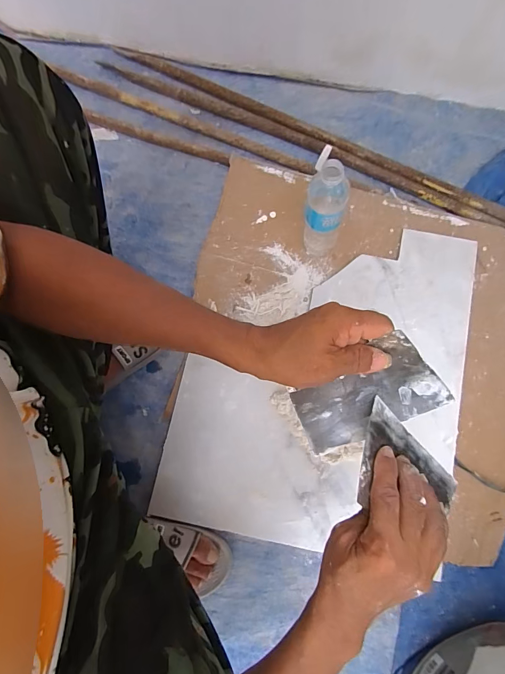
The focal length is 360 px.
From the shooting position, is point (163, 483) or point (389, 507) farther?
point (163, 483)

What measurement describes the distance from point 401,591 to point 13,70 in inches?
21.65

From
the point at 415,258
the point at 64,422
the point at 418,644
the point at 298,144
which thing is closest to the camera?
the point at 64,422

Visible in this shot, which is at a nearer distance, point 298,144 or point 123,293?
point 123,293

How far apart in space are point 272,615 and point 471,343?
1.899ft

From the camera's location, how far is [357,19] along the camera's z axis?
77.1cm

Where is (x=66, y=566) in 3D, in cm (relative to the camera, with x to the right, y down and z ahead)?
(-12.9, 16.0, 24.2)

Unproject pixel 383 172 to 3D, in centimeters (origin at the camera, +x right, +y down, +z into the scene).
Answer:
(27.3, -33.5, 75.3)

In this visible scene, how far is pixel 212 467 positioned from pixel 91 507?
294mm

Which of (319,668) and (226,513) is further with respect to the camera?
(226,513)

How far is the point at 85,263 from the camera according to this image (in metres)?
0.32

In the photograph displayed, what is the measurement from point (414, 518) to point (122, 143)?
899 millimetres

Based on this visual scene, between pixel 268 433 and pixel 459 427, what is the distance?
33.9 centimetres

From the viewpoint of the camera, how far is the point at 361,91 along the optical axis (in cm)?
86.7

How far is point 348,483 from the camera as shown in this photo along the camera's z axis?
1.833 ft

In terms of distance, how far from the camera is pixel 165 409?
2.075ft

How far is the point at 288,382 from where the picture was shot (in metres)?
0.29

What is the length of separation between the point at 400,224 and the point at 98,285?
0.60 metres

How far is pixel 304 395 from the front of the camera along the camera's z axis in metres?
0.33

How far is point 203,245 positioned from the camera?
2.389 ft

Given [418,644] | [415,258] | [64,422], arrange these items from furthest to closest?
[415,258] → [418,644] → [64,422]

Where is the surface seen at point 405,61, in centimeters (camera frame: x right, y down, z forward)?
(33.2, -58.6, 80.4)

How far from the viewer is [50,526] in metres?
0.26
